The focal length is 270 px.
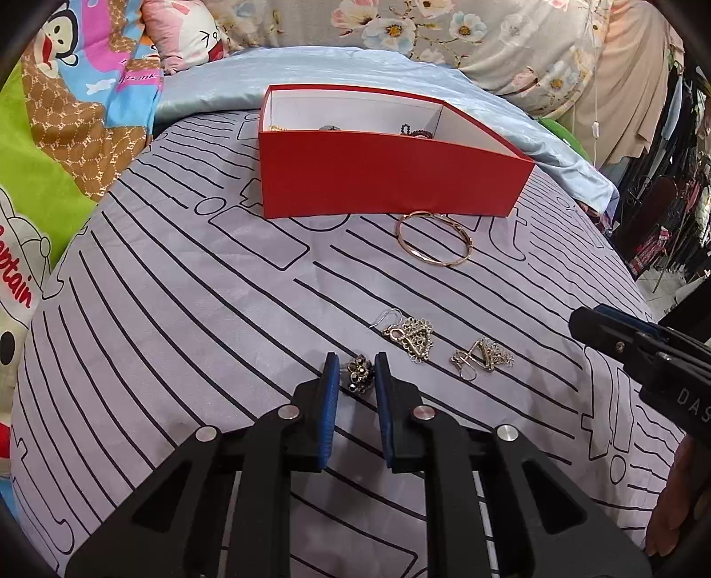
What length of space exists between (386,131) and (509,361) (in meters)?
0.309

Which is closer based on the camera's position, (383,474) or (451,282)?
(383,474)

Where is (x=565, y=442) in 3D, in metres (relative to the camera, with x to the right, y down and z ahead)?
(0.129, 0.094, 0.110)

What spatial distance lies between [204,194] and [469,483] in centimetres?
24.5

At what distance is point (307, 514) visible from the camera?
0.084 m

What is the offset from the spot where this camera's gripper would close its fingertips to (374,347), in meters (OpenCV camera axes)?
(0.010, -0.005, 0.008)

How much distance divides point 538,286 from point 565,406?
0.326 feet

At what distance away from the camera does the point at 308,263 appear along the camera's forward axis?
0.166 m

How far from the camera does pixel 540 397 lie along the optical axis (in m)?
0.129

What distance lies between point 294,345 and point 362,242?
8.6 cm

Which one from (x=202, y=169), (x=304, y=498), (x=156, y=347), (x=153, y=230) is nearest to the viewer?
(x=304, y=498)

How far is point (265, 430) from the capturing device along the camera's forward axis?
0.221 feet

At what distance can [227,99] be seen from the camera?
30.8 centimetres

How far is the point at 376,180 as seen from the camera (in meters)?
0.178

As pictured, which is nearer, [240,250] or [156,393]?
[156,393]

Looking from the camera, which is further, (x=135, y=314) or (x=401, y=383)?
(x=135, y=314)

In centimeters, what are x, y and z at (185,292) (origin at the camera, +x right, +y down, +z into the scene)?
(-10.0, 0.2, 13.8)

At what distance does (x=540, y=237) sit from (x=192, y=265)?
0.306 meters

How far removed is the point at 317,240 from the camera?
0.179 metres

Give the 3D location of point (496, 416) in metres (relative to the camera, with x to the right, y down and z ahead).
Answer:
(0.075, 0.068, 0.121)

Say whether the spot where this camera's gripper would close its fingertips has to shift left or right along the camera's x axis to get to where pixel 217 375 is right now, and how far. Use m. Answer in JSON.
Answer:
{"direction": "left", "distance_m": 0.066}

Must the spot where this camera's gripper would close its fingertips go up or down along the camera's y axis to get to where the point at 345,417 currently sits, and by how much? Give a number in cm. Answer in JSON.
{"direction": "down", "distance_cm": 2.3}

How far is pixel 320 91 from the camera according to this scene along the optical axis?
10.11 inches

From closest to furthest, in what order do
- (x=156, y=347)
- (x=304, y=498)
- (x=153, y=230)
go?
(x=304, y=498), (x=156, y=347), (x=153, y=230)

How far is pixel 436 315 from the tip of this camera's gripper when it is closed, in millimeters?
58

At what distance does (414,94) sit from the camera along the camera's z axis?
28.1 centimetres

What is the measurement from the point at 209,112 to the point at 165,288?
1.200 feet
